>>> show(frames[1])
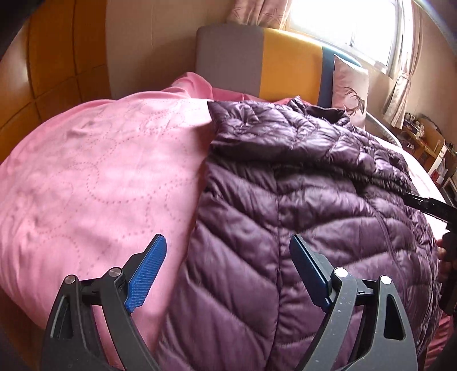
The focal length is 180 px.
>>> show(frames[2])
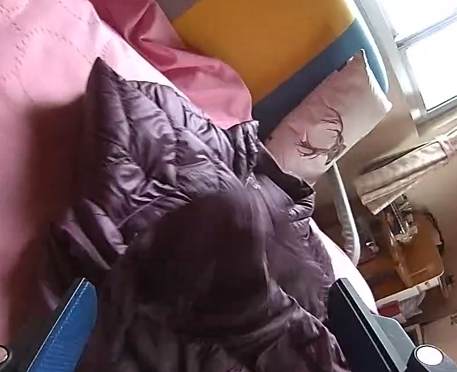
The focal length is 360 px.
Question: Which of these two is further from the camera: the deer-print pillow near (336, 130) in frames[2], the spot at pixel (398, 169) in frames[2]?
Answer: I think the spot at pixel (398, 169) in frames[2].

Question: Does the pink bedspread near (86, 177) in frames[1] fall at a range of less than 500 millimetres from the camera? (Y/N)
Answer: Y

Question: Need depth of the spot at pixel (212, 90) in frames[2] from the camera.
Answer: Around 891 millimetres.

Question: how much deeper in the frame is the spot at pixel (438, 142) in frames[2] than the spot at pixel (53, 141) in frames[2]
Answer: About 1423 millimetres further away.

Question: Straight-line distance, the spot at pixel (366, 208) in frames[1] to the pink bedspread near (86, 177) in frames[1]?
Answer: About 392 millimetres, straight-line.

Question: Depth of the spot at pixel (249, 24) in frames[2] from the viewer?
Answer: Maybe 928 millimetres.

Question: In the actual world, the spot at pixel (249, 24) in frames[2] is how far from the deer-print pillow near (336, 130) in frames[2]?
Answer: It comes to 433 millimetres.

